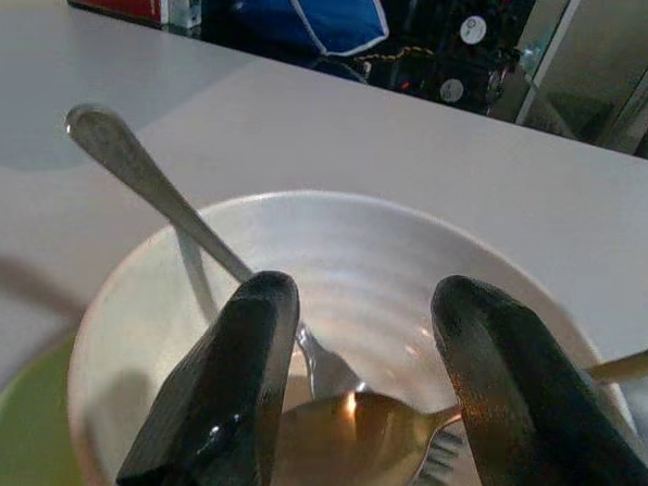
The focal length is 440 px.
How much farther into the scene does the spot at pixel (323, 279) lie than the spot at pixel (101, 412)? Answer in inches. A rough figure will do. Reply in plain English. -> The range offset of the spot at pixel (323, 279) beyond the spot at pixel (101, 412) is 3 in.
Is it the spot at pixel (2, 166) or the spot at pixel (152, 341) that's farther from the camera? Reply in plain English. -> Of the spot at pixel (2, 166) and the spot at pixel (152, 341), the one farther from the camera is the spot at pixel (2, 166).
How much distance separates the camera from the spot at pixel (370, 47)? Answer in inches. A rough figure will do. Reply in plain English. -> Along the camera's viewing axis, the spot at pixel (370, 47) is 29 in out.
